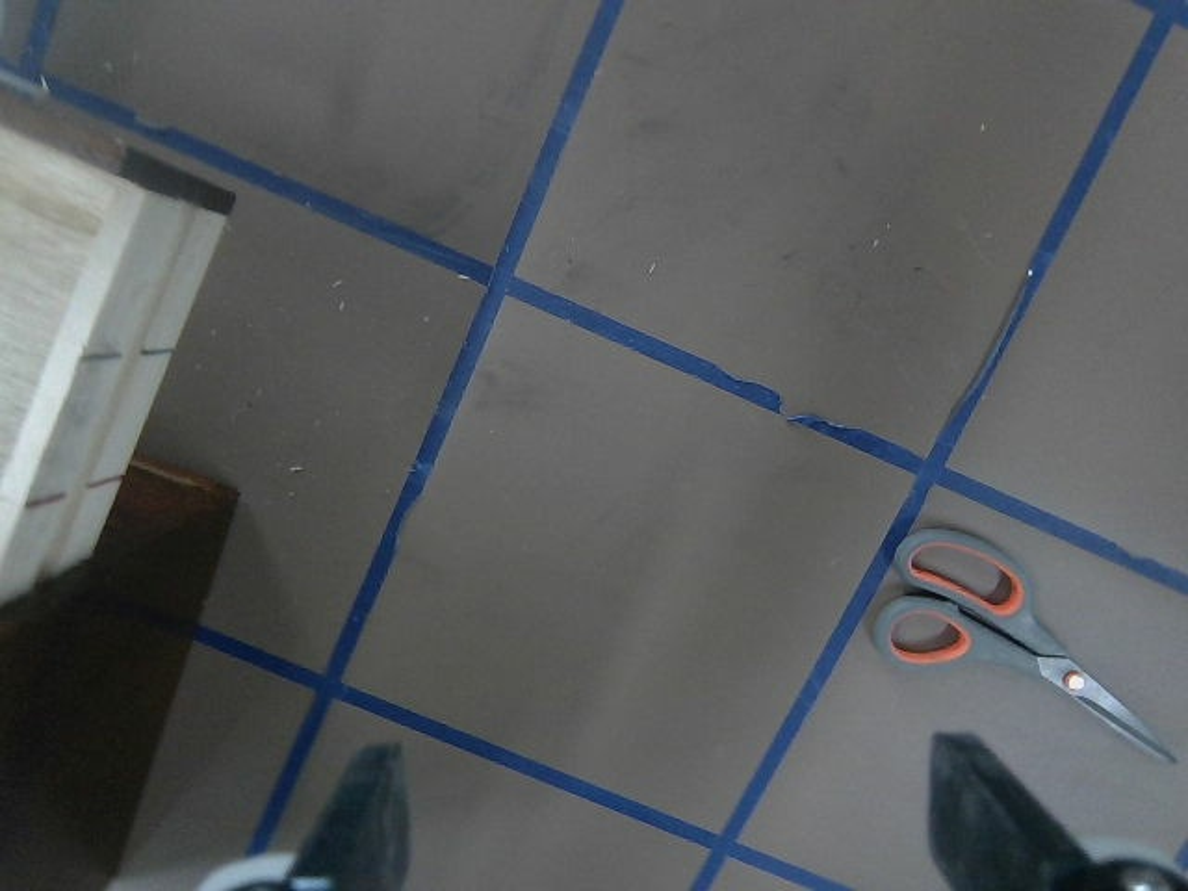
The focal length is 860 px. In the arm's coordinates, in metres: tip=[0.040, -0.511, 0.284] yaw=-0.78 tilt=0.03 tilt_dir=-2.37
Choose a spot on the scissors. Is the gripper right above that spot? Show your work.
Scissors: pixel (992, 626)
Going straight down, the gripper lands at: (625, 483)
Error right in the image: about 0.191 m
Error up in the image: about -0.081 m
Image right, in the arm's axes = (cos(yaw), sin(yaw)) = (cos(-0.78), sin(-0.78)) = (0.711, -0.703)
Image up, in the arm's axes = (-sin(yaw), cos(yaw)) = (0.703, 0.711)
Move = error right * image right + error up * image up = 0.191 * (0.711, -0.703) + (-0.081) * (0.703, 0.711) = (0.079, -0.192) m
New position = tip + move = (0.040, -0.511) + (0.079, -0.192) = (0.119, -0.703) m
Distance to move = sqrt(0.079^2 + (-0.192)^2) = 0.208 m
Lined up (within 0.02 m)? 0.208 >= 0.02, so no
